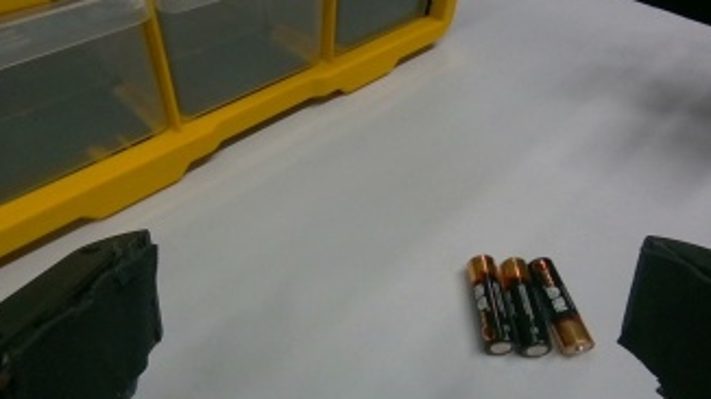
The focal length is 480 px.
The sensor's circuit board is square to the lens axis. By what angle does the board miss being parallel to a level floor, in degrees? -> 46
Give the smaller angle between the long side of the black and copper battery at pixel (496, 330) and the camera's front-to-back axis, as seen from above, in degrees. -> 7
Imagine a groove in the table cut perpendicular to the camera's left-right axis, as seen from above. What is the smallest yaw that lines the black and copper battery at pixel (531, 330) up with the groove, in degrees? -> 6
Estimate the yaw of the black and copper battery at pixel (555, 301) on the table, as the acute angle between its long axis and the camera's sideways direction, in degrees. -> 80
